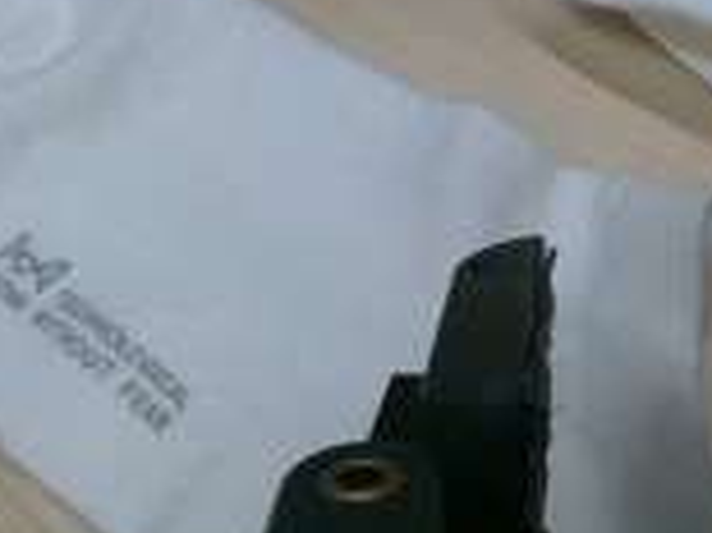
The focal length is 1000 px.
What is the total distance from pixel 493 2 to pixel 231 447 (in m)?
0.09

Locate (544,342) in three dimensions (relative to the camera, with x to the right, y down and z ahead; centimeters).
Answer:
(1.7, 0.7, 8.7)

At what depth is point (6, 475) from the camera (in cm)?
14.9

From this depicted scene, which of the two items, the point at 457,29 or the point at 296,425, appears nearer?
the point at 296,425

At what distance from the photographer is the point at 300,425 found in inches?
5.60

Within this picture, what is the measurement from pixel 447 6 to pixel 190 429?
86mm

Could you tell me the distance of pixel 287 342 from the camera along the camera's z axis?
0.489 ft

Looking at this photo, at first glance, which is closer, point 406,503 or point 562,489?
point 406,503

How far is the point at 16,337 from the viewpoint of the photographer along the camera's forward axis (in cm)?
16.0

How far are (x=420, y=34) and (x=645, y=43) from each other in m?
0.04

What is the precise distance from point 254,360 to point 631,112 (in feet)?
0.23

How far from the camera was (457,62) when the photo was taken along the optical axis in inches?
6.77

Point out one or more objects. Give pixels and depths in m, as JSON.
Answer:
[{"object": "flat sock", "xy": [126, 190], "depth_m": 0.167}]

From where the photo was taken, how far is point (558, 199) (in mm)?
151

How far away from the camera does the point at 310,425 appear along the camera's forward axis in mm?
142

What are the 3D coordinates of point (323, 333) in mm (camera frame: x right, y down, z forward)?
(-4, 10, 148)

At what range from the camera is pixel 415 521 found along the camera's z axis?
0.07m

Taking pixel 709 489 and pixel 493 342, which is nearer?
pixel 493 342
